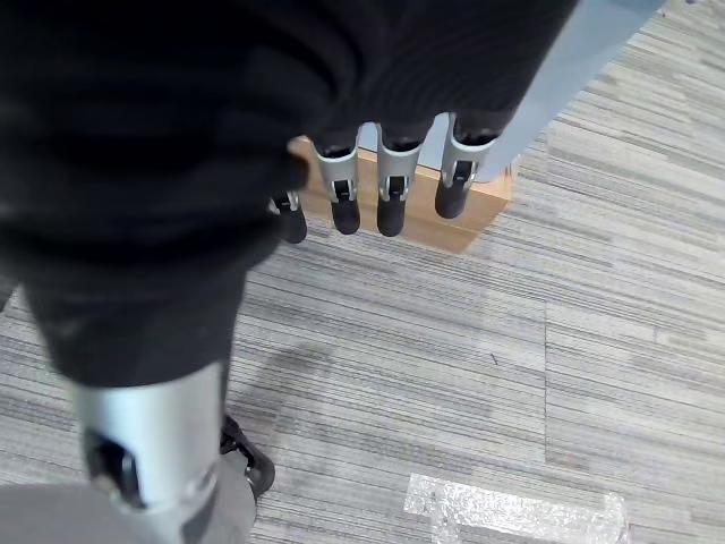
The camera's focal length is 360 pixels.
What's the depth to point column 292, row 183? (in meters) No need to be exact.
0.06 m
Are the camera and point column 604, row 25 separated by more than 0.2 m? (yes/no)
Yes
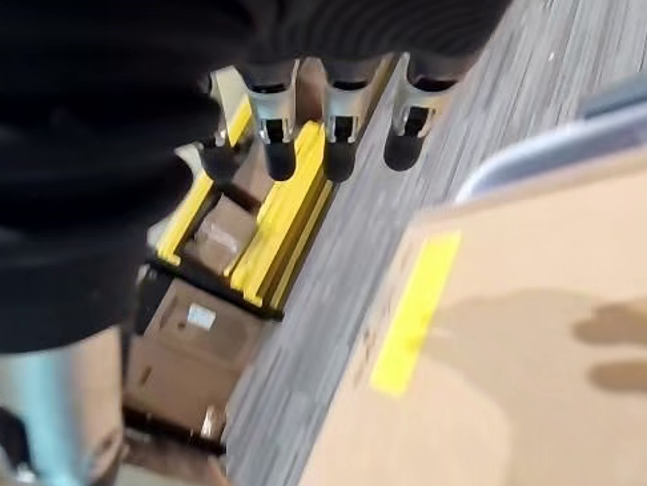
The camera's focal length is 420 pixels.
What's the depth to point column 439, row 47? (in meters) No need to be exact.
0.09 m
Are the camera and point column 502, row 48 separated by more than 2 m? (yes/no)
No
